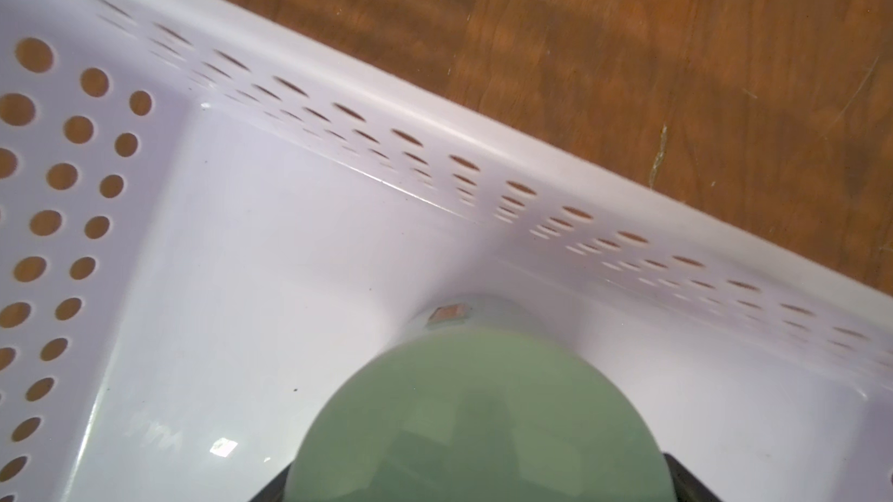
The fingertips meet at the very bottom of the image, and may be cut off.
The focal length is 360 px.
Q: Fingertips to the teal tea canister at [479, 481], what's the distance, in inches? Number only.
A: 1.4
